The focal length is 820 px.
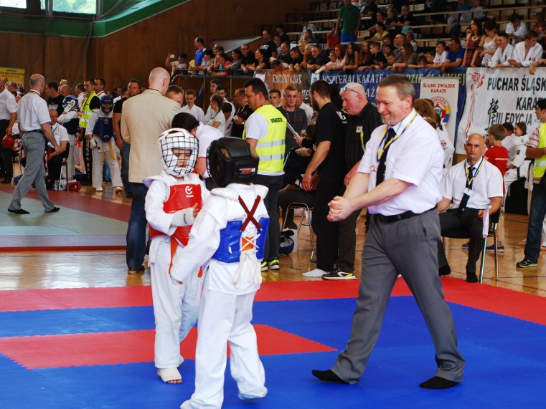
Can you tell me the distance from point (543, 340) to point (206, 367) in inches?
115

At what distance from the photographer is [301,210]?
11344 mm

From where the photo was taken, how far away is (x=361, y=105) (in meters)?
7.24

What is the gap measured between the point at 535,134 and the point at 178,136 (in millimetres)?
5568

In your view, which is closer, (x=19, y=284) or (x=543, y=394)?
(x=543, y=394)

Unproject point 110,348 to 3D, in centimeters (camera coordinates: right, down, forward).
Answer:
(-98, 87, 494)

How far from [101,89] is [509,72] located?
7652mm

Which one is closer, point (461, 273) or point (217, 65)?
point (461, 273)

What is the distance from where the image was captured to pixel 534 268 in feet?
28.6

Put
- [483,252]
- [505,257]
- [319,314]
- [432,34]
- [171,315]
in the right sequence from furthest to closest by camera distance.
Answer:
[432,34]
[505,257]
[483,252]
[319,314]
[171,315]

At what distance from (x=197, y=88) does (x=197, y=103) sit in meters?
0.80

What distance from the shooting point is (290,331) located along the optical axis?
5.57 metres

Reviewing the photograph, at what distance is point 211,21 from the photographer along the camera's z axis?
25091 mm

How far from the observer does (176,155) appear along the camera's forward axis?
439 cm

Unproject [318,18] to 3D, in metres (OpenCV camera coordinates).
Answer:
(1.30, -5.28, 23.27)

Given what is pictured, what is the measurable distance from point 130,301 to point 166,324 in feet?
7.03

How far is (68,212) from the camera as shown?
1129cm

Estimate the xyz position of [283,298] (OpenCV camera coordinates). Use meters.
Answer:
(0.09, 0.77, 6.73)

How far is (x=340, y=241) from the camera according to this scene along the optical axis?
7.70 meters

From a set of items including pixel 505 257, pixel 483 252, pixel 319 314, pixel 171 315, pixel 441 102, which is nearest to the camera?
pixel 171 315

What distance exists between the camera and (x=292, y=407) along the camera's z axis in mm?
4004

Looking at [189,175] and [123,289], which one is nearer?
[189,175]

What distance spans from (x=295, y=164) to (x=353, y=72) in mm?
7667
